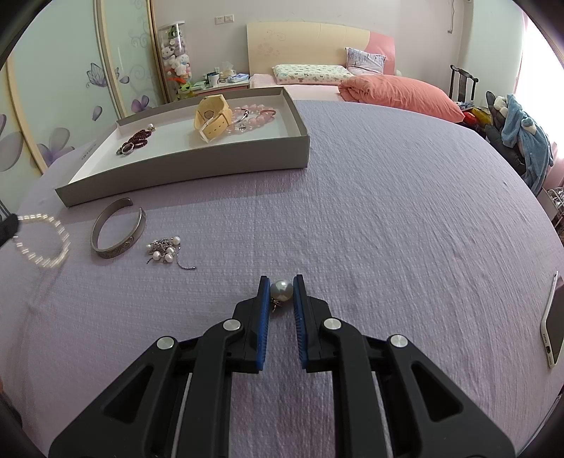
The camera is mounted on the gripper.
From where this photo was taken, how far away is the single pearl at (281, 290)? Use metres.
0.121 metres.
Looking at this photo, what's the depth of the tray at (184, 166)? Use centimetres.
18.1 centimetres.
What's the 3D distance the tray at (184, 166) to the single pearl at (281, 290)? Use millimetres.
142 millimetres.
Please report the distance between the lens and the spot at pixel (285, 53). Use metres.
1.521 metres.
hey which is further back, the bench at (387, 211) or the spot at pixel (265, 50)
The spot at pixel (265, 50).
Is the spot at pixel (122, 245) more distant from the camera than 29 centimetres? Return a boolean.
False
